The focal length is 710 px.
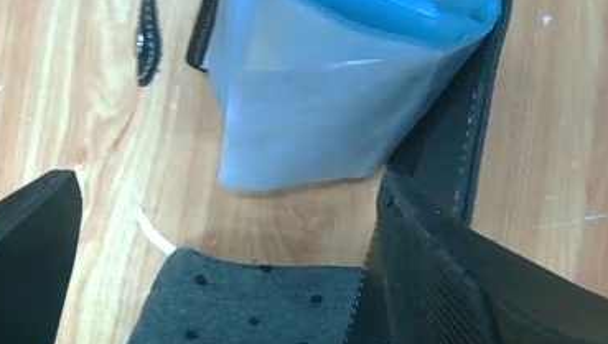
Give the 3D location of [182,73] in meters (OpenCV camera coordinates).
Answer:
(-0.046, -0.037, 0.260)

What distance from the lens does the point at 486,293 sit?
0.087 meters

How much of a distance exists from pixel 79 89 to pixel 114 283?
7.4 cm

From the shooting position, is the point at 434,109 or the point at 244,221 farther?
the point at 244,221

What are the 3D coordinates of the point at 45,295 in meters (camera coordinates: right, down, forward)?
(-0.046, 0.022, 0.124)

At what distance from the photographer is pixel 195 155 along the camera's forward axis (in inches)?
10.32

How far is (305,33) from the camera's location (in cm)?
17.2

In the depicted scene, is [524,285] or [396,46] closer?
[524,285]

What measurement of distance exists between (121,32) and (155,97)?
0.028 m

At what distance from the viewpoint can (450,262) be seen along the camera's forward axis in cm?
9.7

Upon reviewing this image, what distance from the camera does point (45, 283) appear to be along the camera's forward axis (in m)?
0.124

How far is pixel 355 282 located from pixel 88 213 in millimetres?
101

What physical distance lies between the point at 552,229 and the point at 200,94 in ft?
0.448

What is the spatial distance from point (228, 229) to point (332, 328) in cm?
5.1

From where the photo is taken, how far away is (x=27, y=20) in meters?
0.258

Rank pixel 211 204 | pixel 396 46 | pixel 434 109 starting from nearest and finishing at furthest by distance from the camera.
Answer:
pixel 396 46, pixel 434 109, pixel 211 204

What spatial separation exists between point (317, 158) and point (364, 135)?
18 mm

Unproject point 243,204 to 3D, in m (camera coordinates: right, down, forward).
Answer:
(-0.023, 0.012, 0.264)

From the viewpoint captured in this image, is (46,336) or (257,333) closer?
(46,336)

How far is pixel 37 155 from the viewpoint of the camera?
0.262m

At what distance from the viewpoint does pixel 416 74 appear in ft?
0.574

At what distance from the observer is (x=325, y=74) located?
179 millimetres

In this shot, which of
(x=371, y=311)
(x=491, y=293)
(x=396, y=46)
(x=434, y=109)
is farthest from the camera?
(x=371, y=311)
